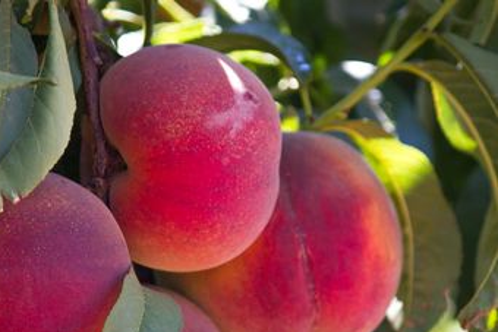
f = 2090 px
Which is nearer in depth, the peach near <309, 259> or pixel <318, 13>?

the peach near <309, 259>

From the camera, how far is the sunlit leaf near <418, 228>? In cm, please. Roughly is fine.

approximately 79 cm

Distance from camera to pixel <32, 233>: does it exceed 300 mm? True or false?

true

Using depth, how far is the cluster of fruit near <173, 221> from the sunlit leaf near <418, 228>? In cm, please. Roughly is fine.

approximately 17 cm

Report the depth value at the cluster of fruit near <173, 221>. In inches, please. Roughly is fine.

approximately 26 in

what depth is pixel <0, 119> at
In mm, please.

approximately 590 mm

